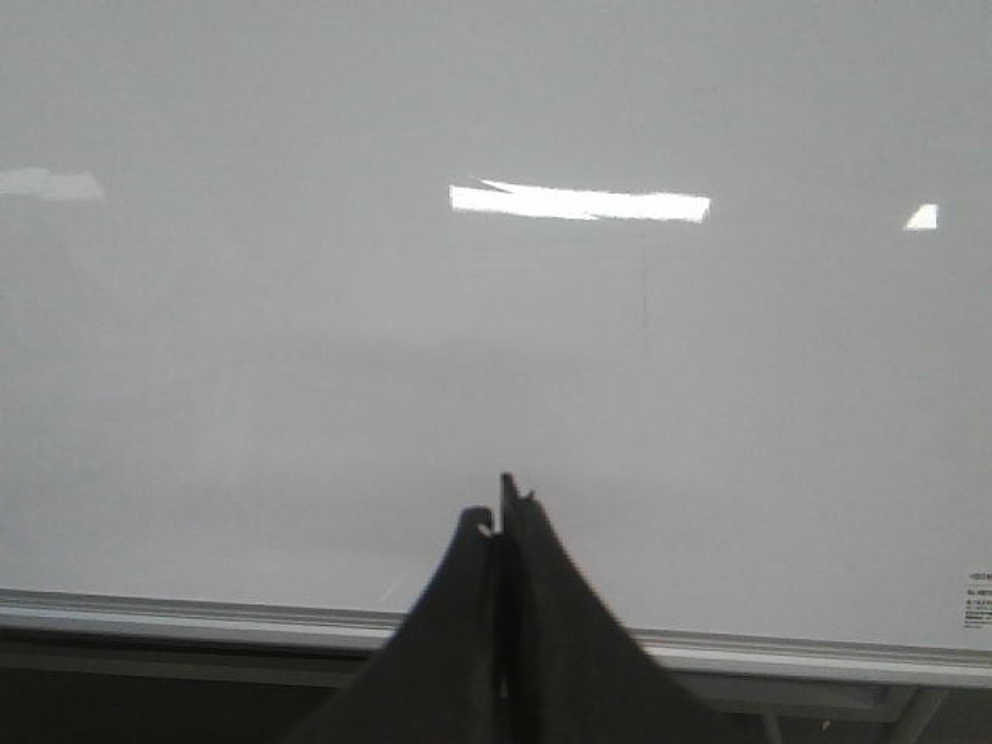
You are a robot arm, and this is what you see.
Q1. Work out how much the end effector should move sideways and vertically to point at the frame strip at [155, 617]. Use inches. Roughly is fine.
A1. left: 6in, then down: 7in

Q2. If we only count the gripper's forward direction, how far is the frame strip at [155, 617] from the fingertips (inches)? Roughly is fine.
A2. 8in

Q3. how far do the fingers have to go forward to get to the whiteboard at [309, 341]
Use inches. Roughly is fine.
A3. 9in

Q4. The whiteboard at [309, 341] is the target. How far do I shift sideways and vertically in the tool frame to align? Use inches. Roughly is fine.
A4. left: 3in, then down: 2in

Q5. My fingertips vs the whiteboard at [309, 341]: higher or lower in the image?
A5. lower

